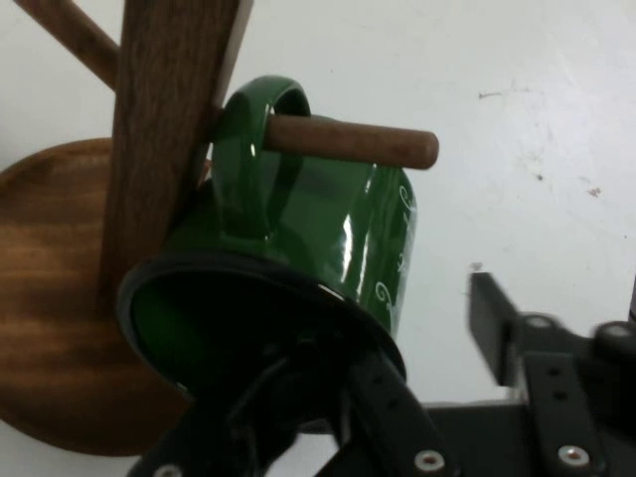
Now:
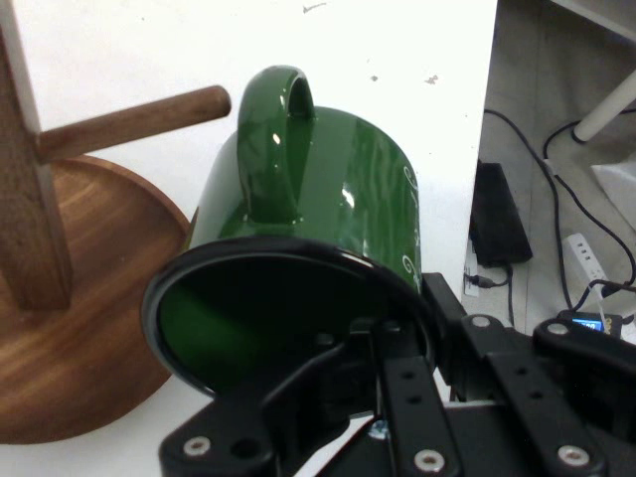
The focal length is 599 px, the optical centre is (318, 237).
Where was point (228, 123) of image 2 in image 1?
hidden
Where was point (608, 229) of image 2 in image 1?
out of view
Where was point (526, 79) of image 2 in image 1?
hidden
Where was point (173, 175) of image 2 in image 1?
hidden
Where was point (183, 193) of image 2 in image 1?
hidden
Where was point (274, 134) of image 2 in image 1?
moved
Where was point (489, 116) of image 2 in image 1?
hidden
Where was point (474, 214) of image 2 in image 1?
hidden
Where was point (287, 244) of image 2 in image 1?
moved
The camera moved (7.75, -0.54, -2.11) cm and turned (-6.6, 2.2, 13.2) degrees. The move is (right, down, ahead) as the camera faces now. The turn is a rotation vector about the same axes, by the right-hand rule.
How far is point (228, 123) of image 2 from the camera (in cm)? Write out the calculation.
Same point in image 1: hidden, so can't triangulate
Depth ≈ 38.1 cm
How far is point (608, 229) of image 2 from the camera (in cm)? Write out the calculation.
Same point in image 1: out of view, so can't triangulate
Depth ≈ 120.1 cm
